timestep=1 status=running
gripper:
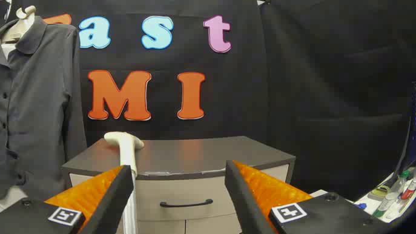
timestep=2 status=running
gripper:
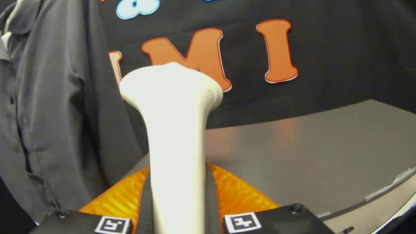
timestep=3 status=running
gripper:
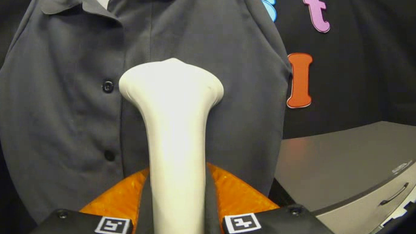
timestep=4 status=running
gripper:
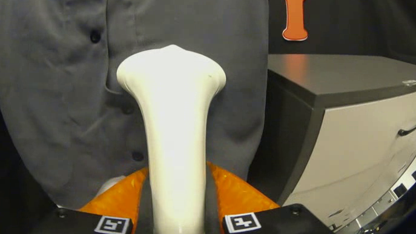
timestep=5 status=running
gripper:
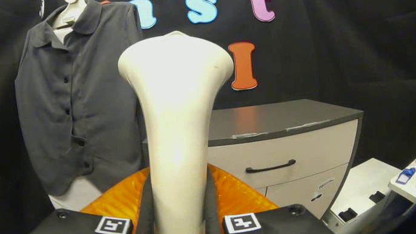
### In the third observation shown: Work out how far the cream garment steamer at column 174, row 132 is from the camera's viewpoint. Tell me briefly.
It's 127 millimetres away.

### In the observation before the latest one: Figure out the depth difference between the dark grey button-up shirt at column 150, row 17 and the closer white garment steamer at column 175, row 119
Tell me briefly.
Around 75 millimetres deeper.

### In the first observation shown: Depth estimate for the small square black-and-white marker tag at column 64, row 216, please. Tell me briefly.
It's roughly 62 millimetres from the lens.

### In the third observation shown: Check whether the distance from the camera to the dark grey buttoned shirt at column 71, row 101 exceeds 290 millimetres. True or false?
False

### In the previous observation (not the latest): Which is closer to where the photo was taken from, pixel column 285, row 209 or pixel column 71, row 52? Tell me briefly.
Pretty sure it's pixel column 285, row 209.

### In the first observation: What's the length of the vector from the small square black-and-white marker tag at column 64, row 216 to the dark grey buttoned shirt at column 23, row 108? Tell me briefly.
Just about 533 millimetres.

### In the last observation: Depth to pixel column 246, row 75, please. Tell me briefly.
Around 1178 millimetres.

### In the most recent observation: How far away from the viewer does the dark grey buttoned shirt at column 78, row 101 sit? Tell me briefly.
Close to 455 millimetres.

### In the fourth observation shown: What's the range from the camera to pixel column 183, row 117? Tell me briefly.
Close to 128 millimetres.

